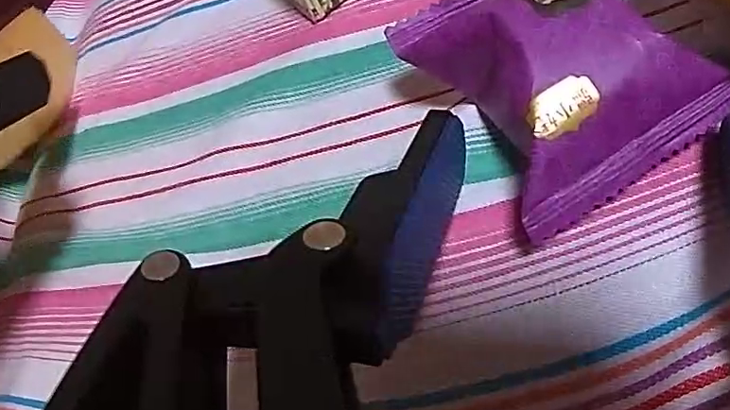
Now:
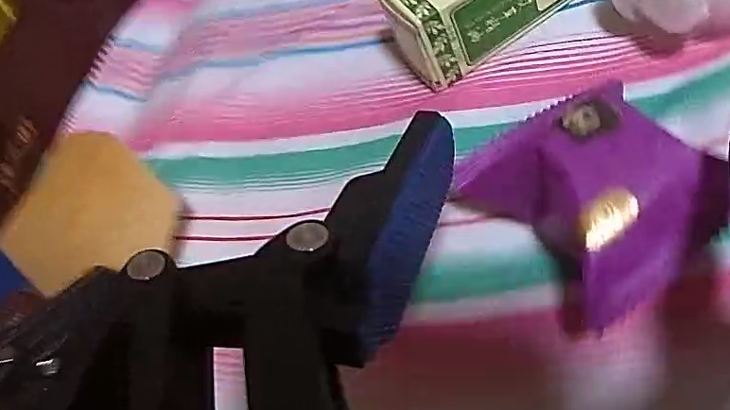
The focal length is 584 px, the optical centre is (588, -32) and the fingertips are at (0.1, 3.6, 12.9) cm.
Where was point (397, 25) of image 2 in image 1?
out of view
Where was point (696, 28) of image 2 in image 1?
out of view
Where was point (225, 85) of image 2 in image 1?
[125, 54]
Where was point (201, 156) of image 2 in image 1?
[105, 123]
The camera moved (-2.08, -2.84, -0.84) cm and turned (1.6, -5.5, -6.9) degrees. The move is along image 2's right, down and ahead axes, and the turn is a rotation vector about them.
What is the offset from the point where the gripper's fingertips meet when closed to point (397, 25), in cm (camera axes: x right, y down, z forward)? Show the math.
Match in image 1: out of view, so can't triangulate
Estimated depth ≈ 18.0 cm
Right of the camera ≈ -6.1 cm
Down from the camera ≈ 1.8 cm
Offset = (right, down, depth) − fingertips = (-6.1, 1.8, 18.0) − (0.1, 3.6, 12.9) = (-6.2, -1.8, 5.1) cm
Between the fingers? no
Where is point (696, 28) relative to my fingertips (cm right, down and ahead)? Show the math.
Match in image 1: out of view, so can't triangulate
Estimated depth ≈ 18.0 cm
Right of the camera = (x − centre x) × depth ÷ focal length = (696 − 588) × 18.0 ÷ 584 = 3.3 cm
Down from the camera = (y − centre y) × depth ÷ focal length = (28 − (-32)) × 18.0 ÷ 584 = 1.8 cm
Offset = (right, down, depth) − fingertips = (3.3, 1.8, 18.0) − (0.1, 3.6, 12.9) = (3.2, -1.8, 5.1) cm
Between the fingers? no
